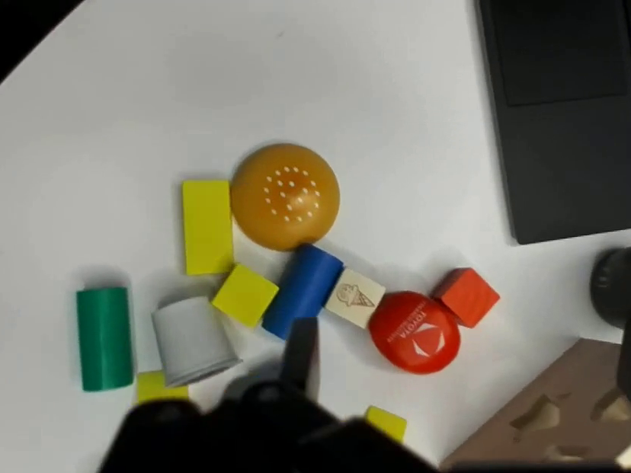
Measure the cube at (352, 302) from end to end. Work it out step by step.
Actual size ≈ 3.0 cm
Endpoints: (345, 318), (365, 277)
Size in pixels = √((365 - 345)² + (318 - 277)²) = 46 px
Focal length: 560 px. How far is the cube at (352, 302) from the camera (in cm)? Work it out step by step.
Distance from the camera = focal length · actual size / size in pixels = 560 · 3.0 / 46 = 36.5 cm
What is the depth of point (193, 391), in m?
0.370
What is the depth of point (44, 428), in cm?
35.2
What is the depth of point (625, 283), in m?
0.382
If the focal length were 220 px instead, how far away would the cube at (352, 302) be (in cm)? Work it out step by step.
Distance from the camera = focal length · actual size / size in pixels = 220 · 3.0 / 46 = 14.3 cm
